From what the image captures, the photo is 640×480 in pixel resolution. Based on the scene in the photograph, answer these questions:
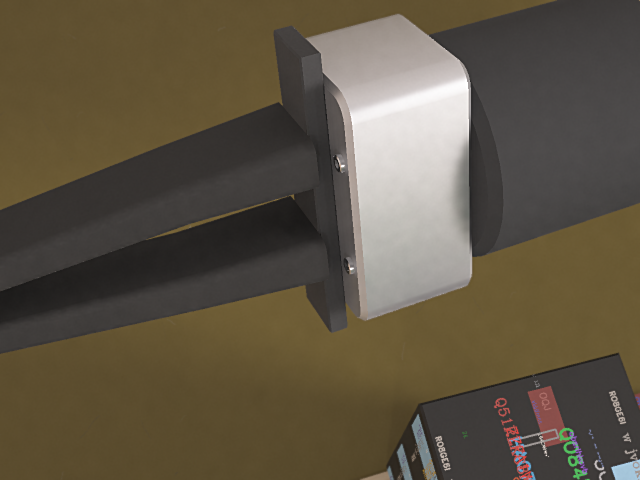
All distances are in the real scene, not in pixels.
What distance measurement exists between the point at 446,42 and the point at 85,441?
0.831ft

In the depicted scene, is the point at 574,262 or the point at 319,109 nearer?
the point at 319,109

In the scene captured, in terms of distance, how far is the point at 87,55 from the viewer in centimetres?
51.2

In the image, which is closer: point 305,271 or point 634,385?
point 305,271

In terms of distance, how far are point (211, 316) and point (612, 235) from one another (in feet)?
0.62

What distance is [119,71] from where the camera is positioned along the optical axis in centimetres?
51.0

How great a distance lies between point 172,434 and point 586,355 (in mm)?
187

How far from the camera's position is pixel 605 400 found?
319 millimetres

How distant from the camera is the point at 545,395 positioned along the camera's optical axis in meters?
0.32

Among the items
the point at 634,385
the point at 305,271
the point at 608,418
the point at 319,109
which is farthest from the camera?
the point at 634,385

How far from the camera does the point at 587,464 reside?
0.31m

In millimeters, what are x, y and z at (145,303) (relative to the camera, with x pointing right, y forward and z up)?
(-47, 276, -17)

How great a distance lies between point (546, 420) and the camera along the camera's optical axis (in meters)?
0.32

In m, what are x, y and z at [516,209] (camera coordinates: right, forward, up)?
(0.054, 0.282, 0.008)

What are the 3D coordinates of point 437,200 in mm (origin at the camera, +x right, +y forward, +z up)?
(32, 283, 11)

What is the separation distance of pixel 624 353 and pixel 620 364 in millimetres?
147

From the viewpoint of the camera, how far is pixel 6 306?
10.64 inches

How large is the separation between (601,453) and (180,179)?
0.15m

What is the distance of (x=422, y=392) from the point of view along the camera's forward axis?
45.6 cm

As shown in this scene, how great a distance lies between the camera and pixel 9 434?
44.6cm

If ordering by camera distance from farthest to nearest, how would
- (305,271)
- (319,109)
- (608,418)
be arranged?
(608,418), (305,271), (319,109)

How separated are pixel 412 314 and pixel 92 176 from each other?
0.23m
